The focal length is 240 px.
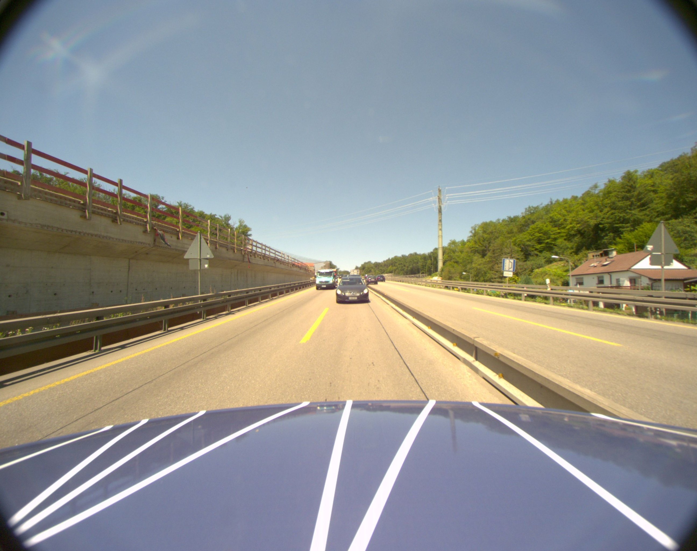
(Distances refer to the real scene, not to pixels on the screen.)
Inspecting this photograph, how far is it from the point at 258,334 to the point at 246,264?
1651cm

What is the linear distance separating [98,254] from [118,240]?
2.96 ft

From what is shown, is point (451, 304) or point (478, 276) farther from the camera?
point (478, 276)

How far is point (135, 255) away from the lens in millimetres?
10927

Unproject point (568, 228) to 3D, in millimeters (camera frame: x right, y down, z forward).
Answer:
(67814, -15327, 75932)

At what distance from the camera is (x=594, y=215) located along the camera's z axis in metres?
64.2

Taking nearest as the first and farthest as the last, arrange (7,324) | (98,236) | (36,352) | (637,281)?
(36,352) < (7,324) < (98,236) < (637,281)

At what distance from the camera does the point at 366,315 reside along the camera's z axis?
1012cm

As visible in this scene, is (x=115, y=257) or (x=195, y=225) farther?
(x=195, y=225)

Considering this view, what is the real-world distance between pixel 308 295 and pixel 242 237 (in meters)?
7.35

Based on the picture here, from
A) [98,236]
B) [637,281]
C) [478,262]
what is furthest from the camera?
[478,262]

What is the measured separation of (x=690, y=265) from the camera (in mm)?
36975

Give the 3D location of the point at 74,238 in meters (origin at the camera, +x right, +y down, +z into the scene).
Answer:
(-9.11, -1.30, 8.08)

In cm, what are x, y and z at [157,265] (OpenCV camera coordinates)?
(-1010, -65, 1283)

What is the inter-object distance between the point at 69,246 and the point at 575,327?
53.6 feet

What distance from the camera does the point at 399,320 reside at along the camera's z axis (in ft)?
28.7

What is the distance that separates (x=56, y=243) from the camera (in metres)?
7.84

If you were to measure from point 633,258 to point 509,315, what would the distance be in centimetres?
4206

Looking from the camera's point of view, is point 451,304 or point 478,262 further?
point 478,262

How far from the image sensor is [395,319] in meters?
8.90

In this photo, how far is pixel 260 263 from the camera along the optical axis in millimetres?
25239

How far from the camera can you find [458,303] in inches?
521

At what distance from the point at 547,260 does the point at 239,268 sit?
90.1 meters
